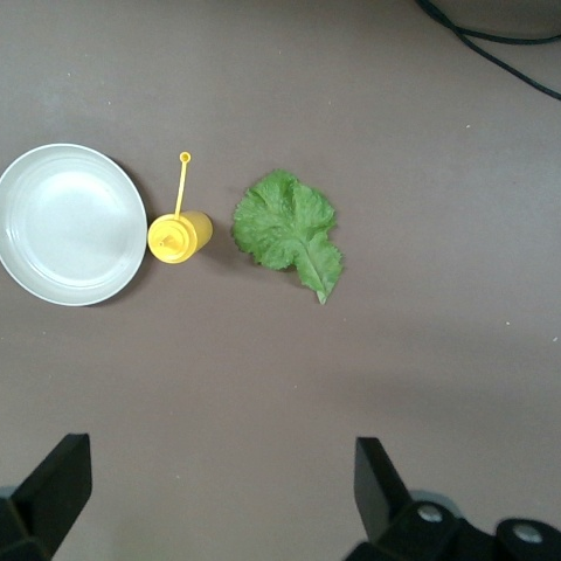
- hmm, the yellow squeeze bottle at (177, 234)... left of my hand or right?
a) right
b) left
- b
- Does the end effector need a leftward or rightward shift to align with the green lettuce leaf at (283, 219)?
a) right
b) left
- a
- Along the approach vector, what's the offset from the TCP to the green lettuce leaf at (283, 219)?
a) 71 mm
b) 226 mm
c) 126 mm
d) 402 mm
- d
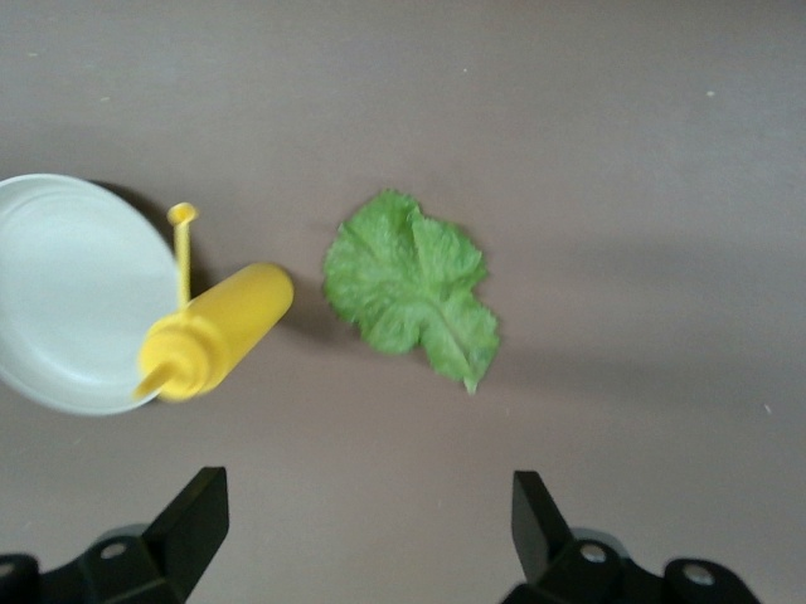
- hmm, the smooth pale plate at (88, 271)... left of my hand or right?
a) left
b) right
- a
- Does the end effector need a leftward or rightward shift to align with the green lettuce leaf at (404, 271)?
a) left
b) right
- b
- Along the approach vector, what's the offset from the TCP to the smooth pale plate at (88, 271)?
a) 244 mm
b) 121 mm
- a
